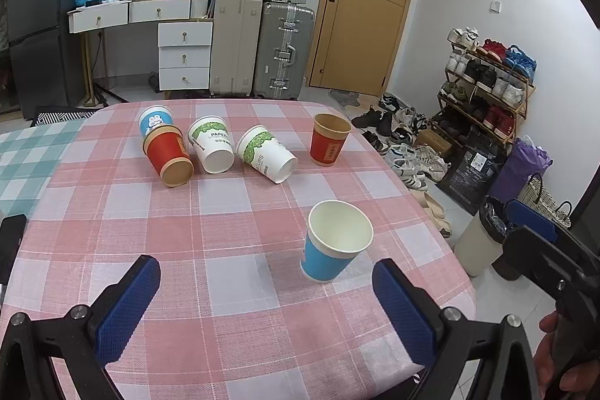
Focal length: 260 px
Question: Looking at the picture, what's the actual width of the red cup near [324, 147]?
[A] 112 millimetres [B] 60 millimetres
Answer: [B]

